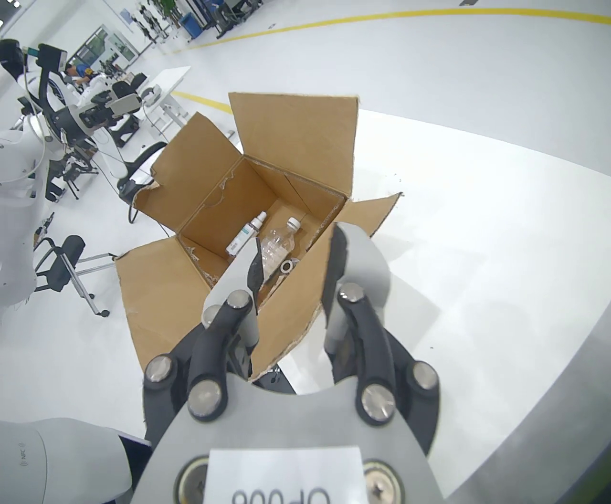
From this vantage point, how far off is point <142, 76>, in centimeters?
296.3 centimeters, roughly.

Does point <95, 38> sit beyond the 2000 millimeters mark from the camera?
Yes

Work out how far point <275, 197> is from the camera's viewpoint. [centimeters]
60.7 centimeters from the camera.

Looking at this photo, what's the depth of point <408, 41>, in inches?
The depth is 64.0 inches.

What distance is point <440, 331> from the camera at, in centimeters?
Somewhere near 33.1 centimeters.

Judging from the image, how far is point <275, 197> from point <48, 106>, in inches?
18.1 inches or so.

